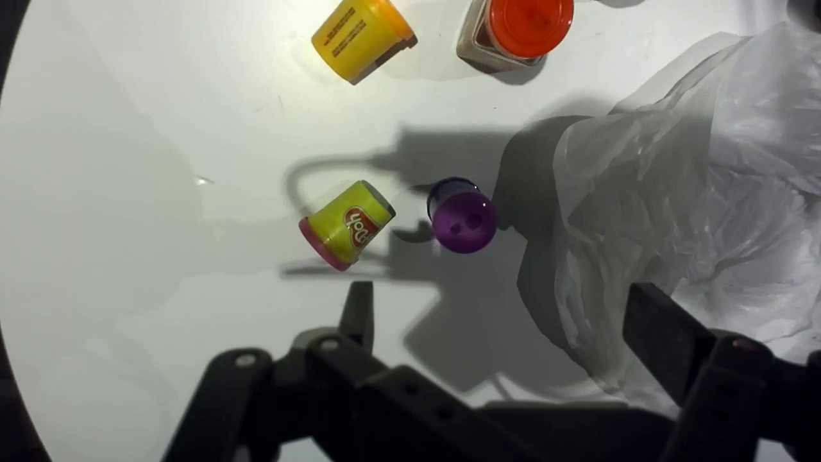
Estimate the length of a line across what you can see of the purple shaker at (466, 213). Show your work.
Physical size ≈ 4.3 cm
Edges: (432, 223), (493, 206)
Size in pixels = √((493 - 432)² + (223 - 206)²) = 63 px
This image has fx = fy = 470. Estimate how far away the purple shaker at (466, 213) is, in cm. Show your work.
Depth = focal length · physical size / size in pixels = 470 · 4.3 / 63 = 32.1 cm
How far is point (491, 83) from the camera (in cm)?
35.3
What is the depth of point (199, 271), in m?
0.384
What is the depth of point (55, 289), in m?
0.382
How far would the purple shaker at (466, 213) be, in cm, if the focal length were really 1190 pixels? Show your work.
Depth = focal length · physical size / size in pixels = 1190 · 4.3 / 63 = 81.2 cm
